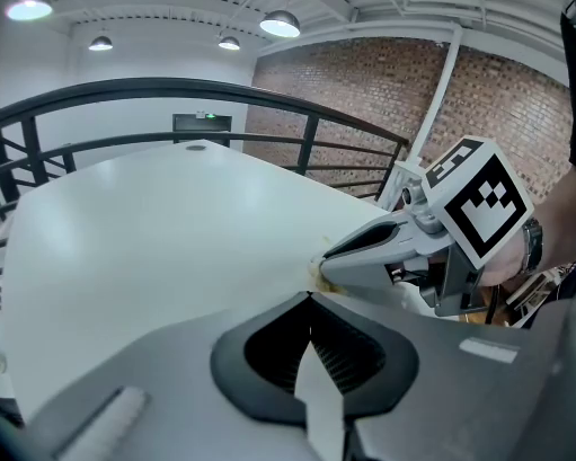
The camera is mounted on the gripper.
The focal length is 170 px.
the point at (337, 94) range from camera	2218 mm.
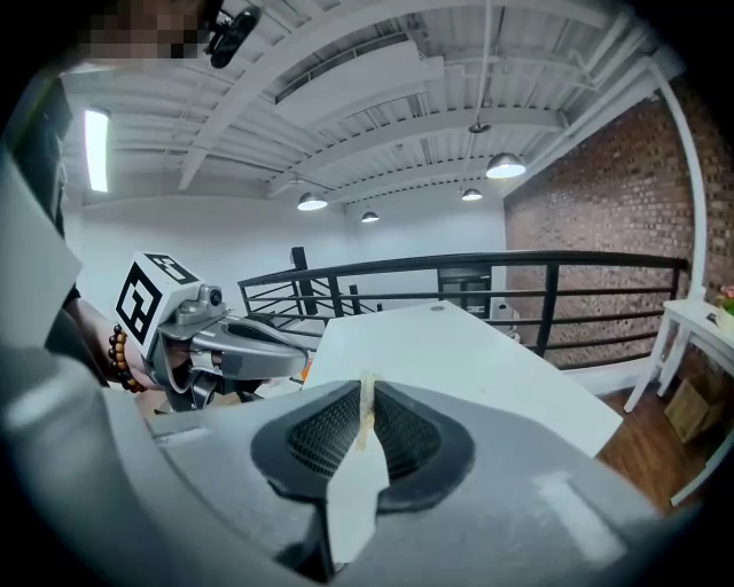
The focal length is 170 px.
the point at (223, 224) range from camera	2501 mm.
